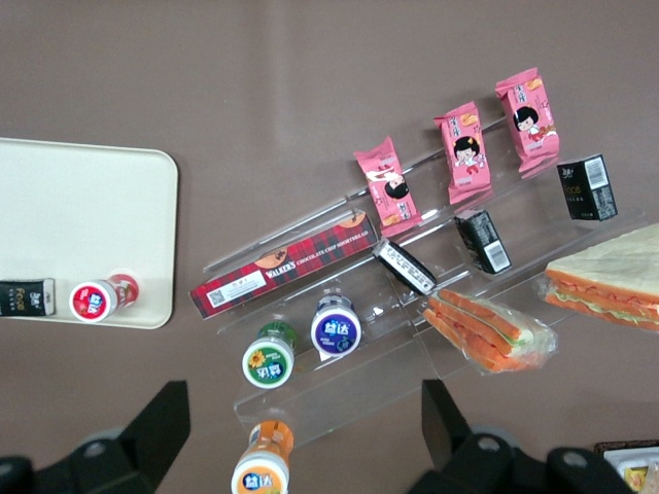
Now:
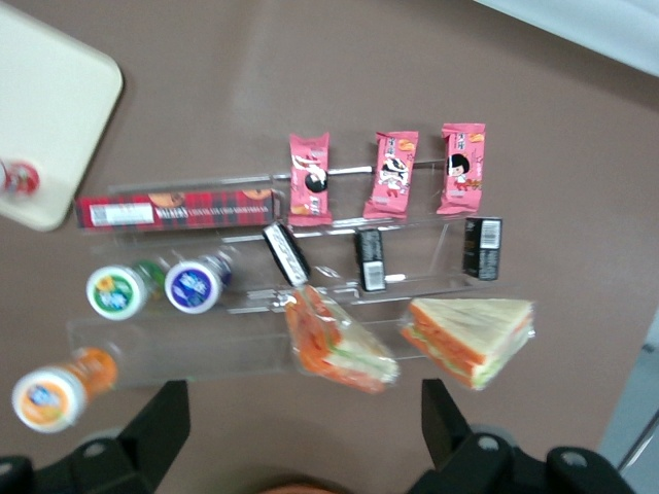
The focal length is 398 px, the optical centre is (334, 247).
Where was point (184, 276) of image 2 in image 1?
[326, 325]
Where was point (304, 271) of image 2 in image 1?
[428, 277]
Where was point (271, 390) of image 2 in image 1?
[418, 397]
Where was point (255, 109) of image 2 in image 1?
[305, 142]
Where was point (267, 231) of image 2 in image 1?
[380, 253]
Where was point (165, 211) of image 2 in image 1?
[274, 271]
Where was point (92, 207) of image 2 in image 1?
[208, 294]
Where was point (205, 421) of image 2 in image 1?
[368, 447]
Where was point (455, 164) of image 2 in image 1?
[523, 117]
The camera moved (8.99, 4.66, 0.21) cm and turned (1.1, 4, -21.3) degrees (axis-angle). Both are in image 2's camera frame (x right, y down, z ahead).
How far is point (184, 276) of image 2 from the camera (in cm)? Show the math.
In image 1: (326, 325)
Lens distortion: small
Without the rotation = (326, 325) rotated by (-1.1, -4, 21.3) degrees = (269, 320)
Disparity in x = 269 − 184 = 85 px
Pixels from centre = 269 − 334 = -65 px
Depth = (focal length × move right − pixels from centre × move ahead) ÷ disparity = (398 × 8.99 − (-65) × 0.21) ÷ 85 = (3578.02 − (-13.65)) ÷ 85 = 3591.67 ÷ 85 = 42.3 cm
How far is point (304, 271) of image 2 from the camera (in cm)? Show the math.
In image 1: (428, 277)
Lens distortion: small
Without the rotation = (428, 277) rotated by (-1.1, -4, 21.3) degrees = (381, 311)
Disparity in x = 381 − 304 = 77 px
Pixels from centre = 381 − 334 = 47 px
Depth = (focal length × move right − pixels from centre × move ahead) ÷ disparity = (398 × 8.99 − 47 × 0.21) ÷ 77 = (3578.02 − 9.87) ÷ 77 = 3568.15 ÷ 77 = 46.3 cm
